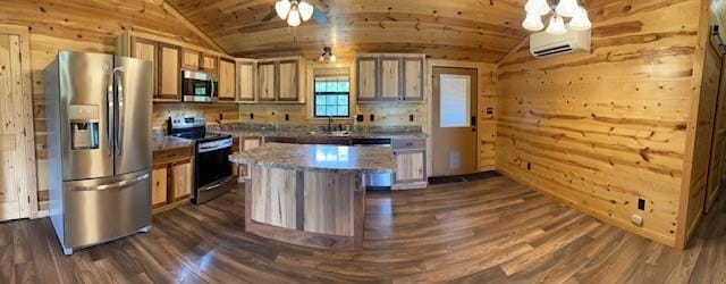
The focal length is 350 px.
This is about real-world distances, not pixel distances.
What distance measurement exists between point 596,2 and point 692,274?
2.72 metres

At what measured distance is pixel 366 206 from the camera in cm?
423

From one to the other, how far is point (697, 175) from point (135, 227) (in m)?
5.24

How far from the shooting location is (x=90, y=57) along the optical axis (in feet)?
9.16

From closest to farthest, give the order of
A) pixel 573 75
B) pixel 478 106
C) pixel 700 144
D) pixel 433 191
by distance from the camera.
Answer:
pixel 700 144 → pixel 573 75 → pixel 433 191 → pixel 478 106

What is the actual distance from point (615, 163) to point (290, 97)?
4.25 metres

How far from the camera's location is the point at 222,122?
5.71m

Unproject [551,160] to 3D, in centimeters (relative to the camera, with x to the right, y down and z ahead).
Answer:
(251, 25, 463)

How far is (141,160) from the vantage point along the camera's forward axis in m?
3.22

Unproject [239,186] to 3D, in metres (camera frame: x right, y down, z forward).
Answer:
(-1.81, 0.66, 5.12)

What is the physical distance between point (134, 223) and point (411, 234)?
2.54 m

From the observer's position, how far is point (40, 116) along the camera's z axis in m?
3.69

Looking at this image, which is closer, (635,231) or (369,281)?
(369,281)

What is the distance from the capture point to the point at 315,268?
2645 mm

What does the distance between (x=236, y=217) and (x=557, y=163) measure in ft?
13.1

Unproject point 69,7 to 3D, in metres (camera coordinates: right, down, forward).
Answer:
(-3.13, -1.44, 3.73)

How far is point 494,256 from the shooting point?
2840 millimetres

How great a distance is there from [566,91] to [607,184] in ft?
4.07

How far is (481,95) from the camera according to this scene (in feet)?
19.8

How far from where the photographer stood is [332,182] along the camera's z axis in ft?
9.58

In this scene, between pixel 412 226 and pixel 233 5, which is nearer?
pixel 412 226

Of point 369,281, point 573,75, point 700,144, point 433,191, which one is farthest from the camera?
point 433,191

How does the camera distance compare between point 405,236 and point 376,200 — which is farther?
point 376,200
